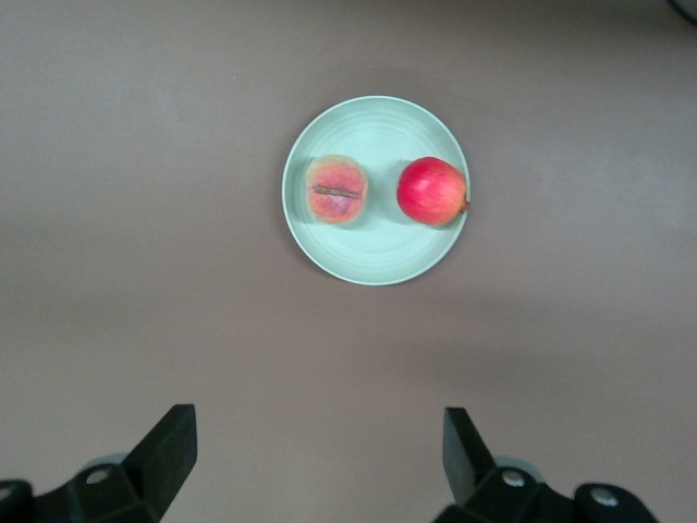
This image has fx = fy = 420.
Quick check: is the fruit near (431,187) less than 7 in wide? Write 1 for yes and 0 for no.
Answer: 1
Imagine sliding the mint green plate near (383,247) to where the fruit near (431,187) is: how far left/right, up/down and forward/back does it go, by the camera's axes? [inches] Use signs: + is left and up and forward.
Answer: [-1.8, 2.5, -3.2]
